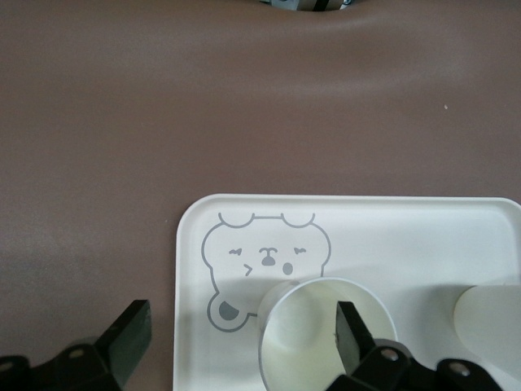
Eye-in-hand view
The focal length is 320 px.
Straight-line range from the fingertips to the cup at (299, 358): 10.2 centimetres.
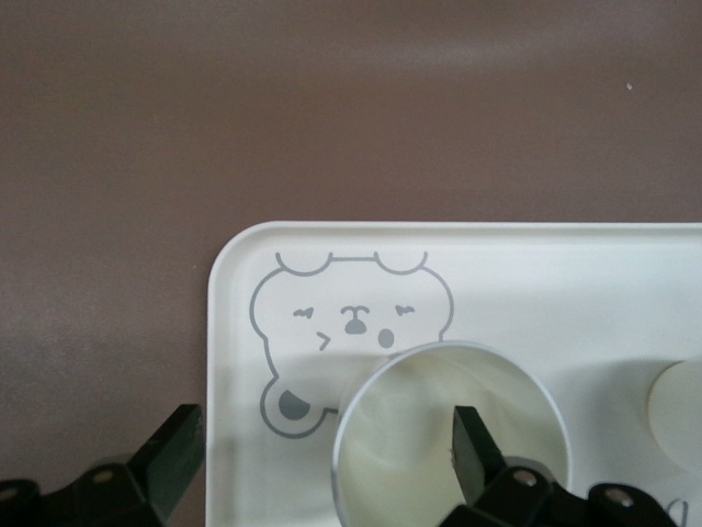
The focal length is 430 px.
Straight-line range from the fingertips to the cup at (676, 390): 17.9 centimetres.
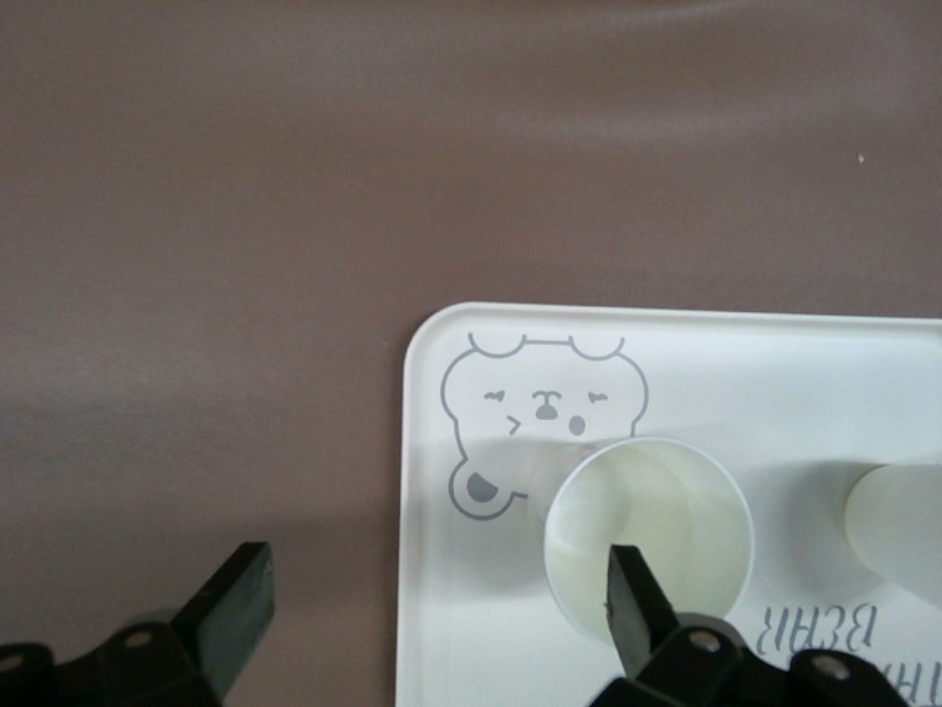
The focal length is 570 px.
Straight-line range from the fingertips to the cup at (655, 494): 15.0 centimetres.
